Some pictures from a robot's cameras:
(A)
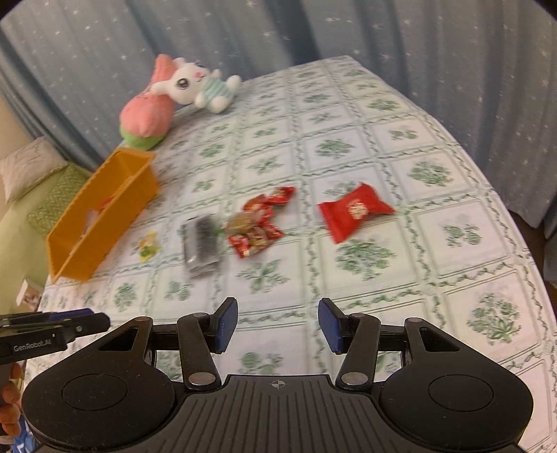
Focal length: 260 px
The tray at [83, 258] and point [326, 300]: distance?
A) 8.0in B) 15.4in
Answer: B
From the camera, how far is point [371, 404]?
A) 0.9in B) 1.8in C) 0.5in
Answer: B
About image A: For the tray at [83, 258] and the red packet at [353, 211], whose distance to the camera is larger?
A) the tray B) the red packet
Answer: A
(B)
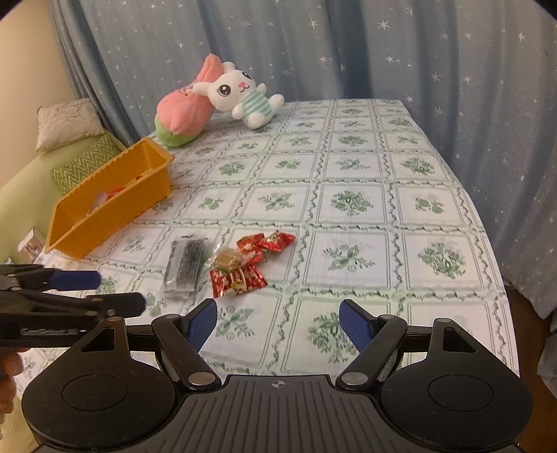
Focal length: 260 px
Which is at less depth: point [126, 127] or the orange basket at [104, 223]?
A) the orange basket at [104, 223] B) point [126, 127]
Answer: A
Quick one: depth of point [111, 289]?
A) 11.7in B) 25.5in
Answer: A
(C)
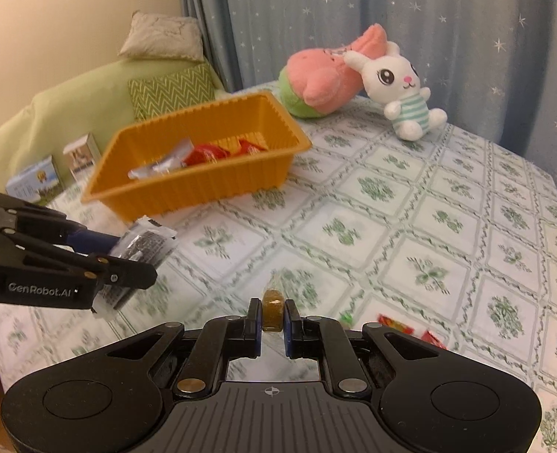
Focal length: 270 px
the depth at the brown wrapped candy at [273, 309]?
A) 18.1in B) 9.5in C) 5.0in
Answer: C
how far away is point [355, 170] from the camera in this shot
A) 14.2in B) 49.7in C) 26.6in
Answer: A
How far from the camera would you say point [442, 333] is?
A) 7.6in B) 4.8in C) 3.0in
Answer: A
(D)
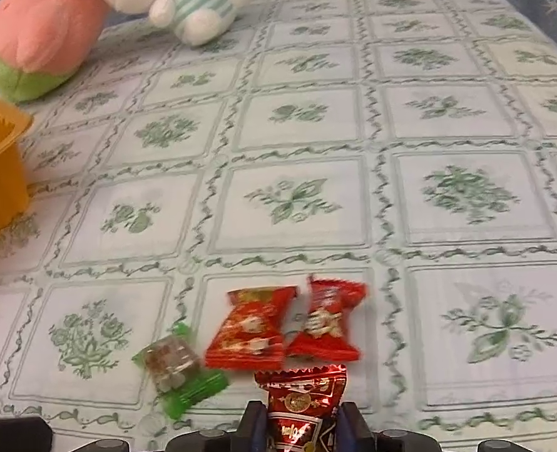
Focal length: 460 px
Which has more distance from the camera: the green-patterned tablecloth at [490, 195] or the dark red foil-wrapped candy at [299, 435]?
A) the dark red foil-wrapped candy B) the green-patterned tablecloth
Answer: B
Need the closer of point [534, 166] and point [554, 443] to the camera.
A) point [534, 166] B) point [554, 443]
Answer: B
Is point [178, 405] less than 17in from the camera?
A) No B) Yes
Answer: B
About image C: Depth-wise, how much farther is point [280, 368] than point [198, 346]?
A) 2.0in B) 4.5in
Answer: B
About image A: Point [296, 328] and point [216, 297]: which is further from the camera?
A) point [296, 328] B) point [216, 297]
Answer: B
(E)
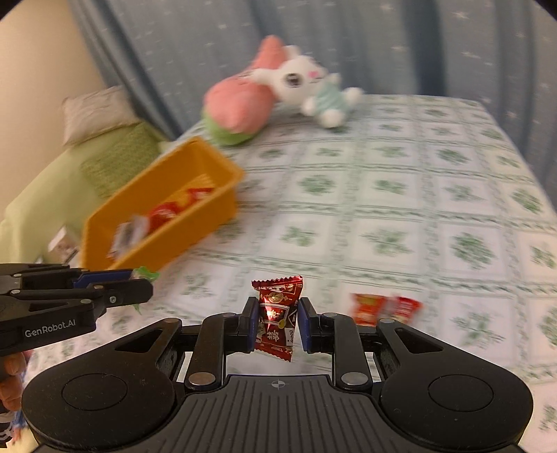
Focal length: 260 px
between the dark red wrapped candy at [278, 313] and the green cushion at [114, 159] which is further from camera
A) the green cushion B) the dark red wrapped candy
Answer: A
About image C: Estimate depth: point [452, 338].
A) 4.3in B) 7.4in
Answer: B
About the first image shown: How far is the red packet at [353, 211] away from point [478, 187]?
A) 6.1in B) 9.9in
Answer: A
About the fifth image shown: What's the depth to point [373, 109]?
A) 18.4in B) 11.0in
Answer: A
